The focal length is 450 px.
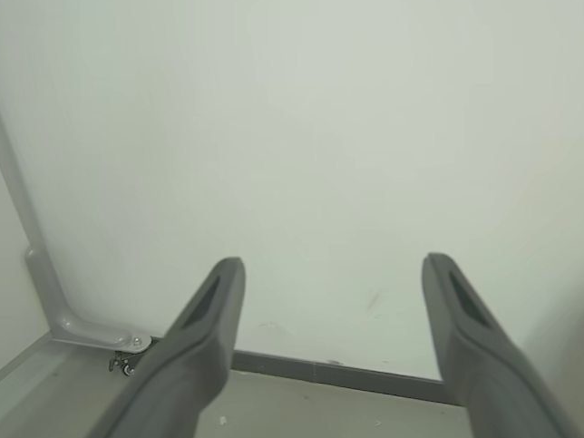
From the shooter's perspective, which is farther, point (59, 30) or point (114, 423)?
point (59, 30)

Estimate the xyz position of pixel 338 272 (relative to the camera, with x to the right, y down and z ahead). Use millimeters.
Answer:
(71, 81, 671)

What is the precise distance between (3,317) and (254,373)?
0.440m

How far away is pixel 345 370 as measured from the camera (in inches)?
29.63

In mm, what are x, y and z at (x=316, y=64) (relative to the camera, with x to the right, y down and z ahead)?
(31, -183, 552)

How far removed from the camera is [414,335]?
67.9 cm

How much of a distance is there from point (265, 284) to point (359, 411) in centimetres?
26.6

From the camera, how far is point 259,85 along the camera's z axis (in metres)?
0.586

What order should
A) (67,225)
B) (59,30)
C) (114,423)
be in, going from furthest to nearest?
1. (67,225)
2. (59,30)
3. (114,423)

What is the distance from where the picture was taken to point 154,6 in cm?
58.9

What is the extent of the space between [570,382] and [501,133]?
293 millimetres

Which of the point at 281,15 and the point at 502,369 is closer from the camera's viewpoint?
the point at 502,369

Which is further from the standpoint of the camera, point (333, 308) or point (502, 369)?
point (333, 308)

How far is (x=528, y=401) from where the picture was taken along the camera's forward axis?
0.220ft

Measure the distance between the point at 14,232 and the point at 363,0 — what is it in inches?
26.29

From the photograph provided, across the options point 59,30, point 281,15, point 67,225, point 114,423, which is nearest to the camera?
point 114,423

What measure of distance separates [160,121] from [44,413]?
551 millimetres

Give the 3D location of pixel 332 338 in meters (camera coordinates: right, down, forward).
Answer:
(0.068, 0.198, 0.732)

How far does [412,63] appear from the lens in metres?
0.516

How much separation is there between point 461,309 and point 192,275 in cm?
70.9

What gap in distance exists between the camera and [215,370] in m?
0.086

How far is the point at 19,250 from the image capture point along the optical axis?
2.592 ft

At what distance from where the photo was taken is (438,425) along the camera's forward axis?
2.262ft
